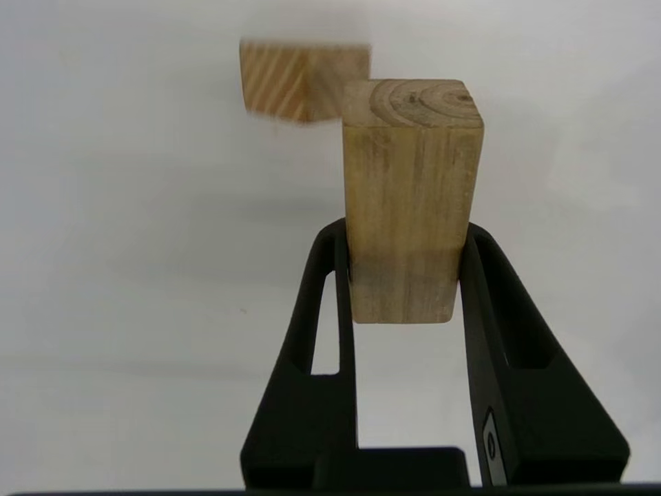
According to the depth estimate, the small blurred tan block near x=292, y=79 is sixteen centimetres from the camera.
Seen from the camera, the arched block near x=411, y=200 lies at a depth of ten centimetres.
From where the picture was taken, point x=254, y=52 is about sixteen centimetres away.
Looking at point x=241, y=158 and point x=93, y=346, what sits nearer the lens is point x=241, y=158.
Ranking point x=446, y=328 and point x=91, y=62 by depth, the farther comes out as point x=446, y=328.
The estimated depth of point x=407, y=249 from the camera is eleven centimetres.
